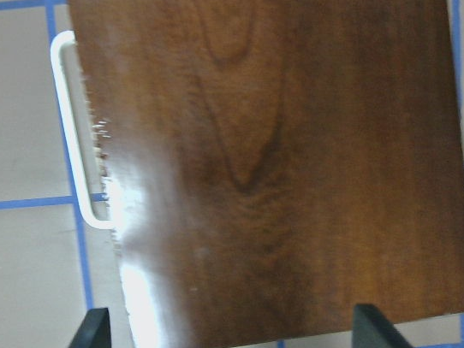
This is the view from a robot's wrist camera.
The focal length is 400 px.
how far is the white metal handle away from the gripper tips
Round it.
Answer: Distance from the fingertips to the white metal handle: 40 centimeters.
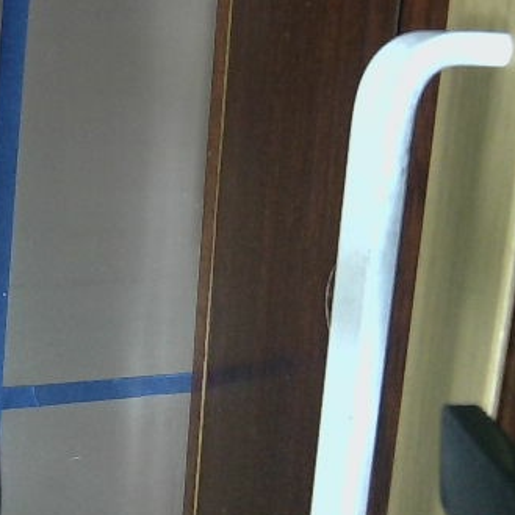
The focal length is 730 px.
how far is the white metal handle away from the gripper tips
Round it.
Answer: Distance from the fingertips to the white metal handle: 9 centimeters.
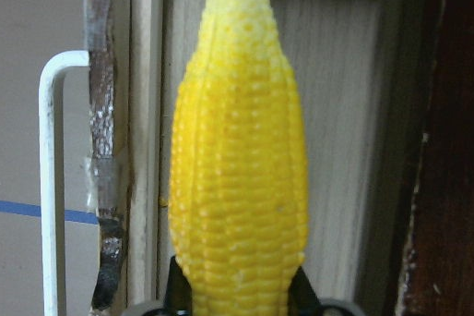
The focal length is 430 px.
how far is the white metal handle away from the gripper tips
Round it.
Answer: Distance from the fingertips to the white metal handle: 12 centimeters.
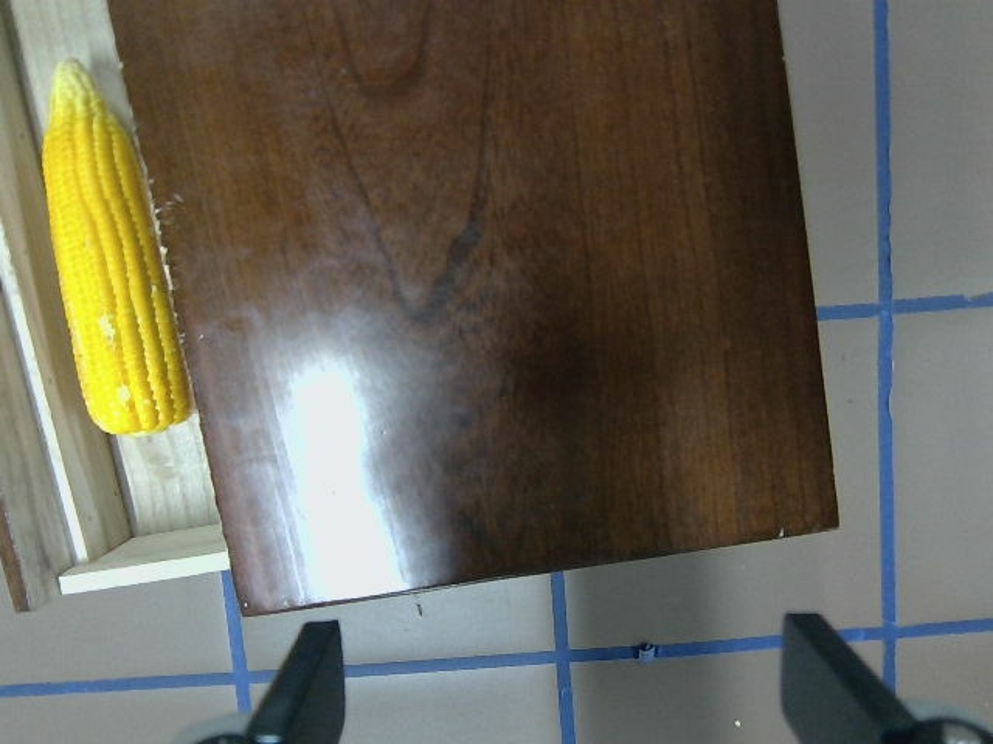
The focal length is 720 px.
how far is the drawer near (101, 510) away from the gripper tips
Round it.
Answer: Distance from the fingertips to the drawer: 36 centimeters.
